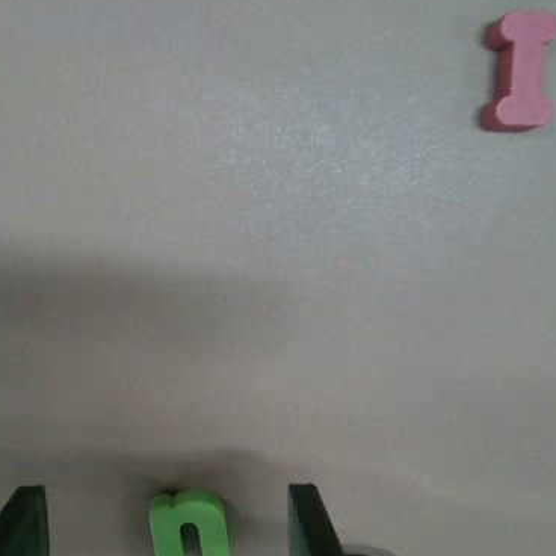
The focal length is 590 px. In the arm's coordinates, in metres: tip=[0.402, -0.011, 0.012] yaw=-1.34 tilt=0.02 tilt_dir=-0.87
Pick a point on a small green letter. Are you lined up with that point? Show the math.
Small green letter: at (189, 505)
Where the gripper would land: (169, 477)
Offset right in the picture ~ 0.006 m
Offset up in the picture ~ -0.005 m
Picture right, in the arm's axes = (cos(yaw), sin(yaw)) = (cos(-1.34), sin(-1.34)) = (0.229, -0.973)
Picture up, in the arm's axes = (-sin(yaw), cos(yaw)) = (0.973, 0.229)
Move = offset right * picture right + offset up * picture up = 0.006 * (0.229, -0.973) + (-0.005) * (0.973, 0.229) = (-0.003, -0.007) m
Goal = tip + move = (0.402, -0.011) + (-0.003, -0.007) = (0.399, -0.018) m
Distance to move = sqrt((-0.003)**2 + (-0.007)**2) = 0.008 m
Lined up (within 0.02 m)? 0.008 < 0.02, so yes
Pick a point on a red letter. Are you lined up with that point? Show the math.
Red letter: at (520, 70)
Where the gripper would land: (169, 477)
Offset right in the picture ~ 0.102 m
Offset up in the picture ~ 0.122 m
Picture right, in the arm's axes = (cos(yaw), sin(yaw)) = (cos(-1.34), sin(-1.34)) = (0.229, -0.973)
Picture up, in the arm's axes = (-sin(yaw), cos(yaw)) = (0.973, 0.229)
Move = offset right * picture right + offset up * picture up = 0.102 * (0.229, -0.973) + 0.122 * (0.973, 0.229) = (0.142, -0.071) m
Goal = tip + move = (0.402, -0.011) + (0.142, -0.071) = (0.544, -0.082) m
Distance to move = sqrt(0.142**2 + (-0.071)**2) = 0.159 m
Lined up (within 0.02 m)? 0.159 >= 0.02, so no
